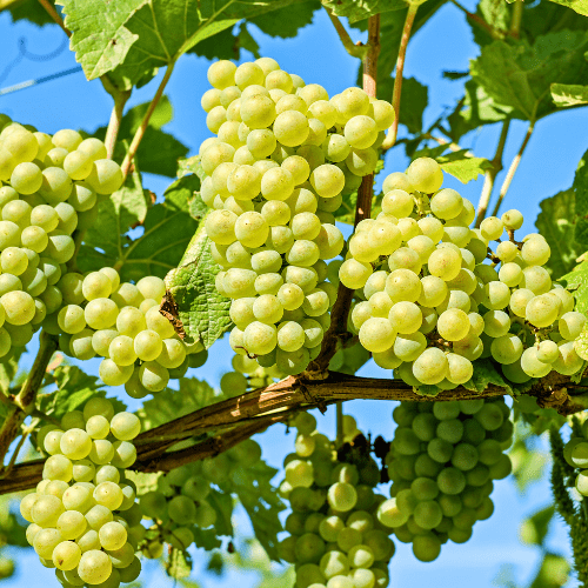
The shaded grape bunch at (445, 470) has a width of 5.9 centimeters.
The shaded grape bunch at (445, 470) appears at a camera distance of 58.8 centimeters.
